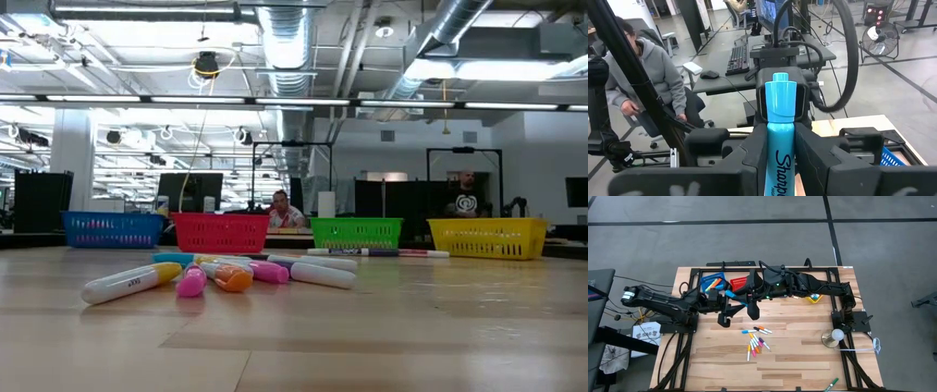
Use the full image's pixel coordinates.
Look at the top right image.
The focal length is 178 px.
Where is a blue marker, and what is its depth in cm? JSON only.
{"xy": [778, 147], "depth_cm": 9.1}
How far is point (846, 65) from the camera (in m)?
2.87
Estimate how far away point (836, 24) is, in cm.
428.0
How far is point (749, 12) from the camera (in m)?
3.54
